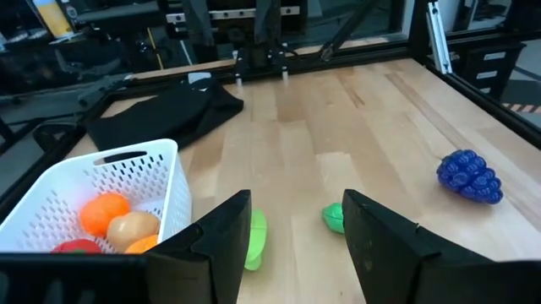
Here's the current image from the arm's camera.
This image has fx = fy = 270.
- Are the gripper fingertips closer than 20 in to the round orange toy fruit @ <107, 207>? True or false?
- True.
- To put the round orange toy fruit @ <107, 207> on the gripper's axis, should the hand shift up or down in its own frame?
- Down.
